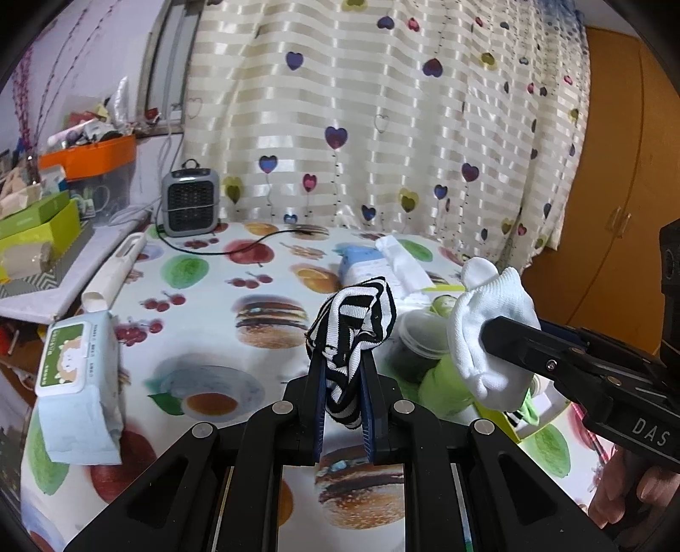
Seen from the camera, the black-and-white striped sock near (353, 323) lies at a depth of 0.111 meters.
The counter near (204, 276) has a depth from the camera of 0.371 meters.
From the look of it, the surface at (468, 347) is 0.110 meters from the camera.
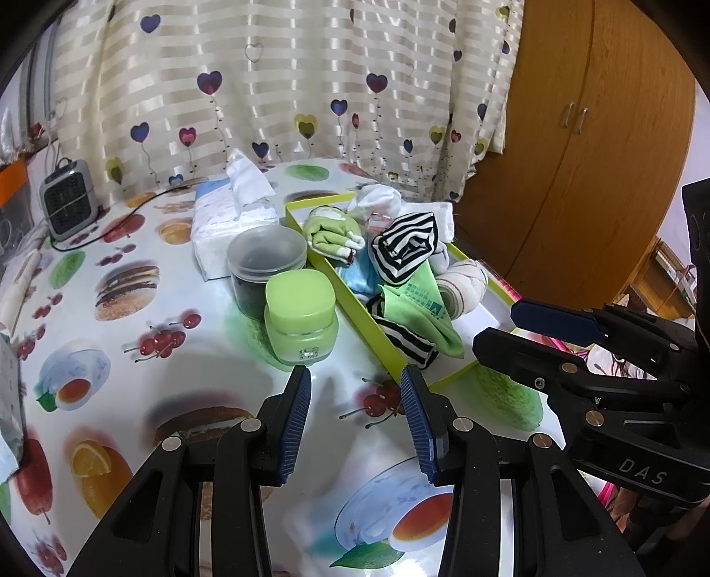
Seen from the camera, the lime-green box near (355, 306) lies at a depth of 0.230 meters.
The green-lidded jar near (302, 315) has a depth from the camera of 0.173 meters.
From the look of it, the surface at (192, 310) is 0.234 meters from the camera.
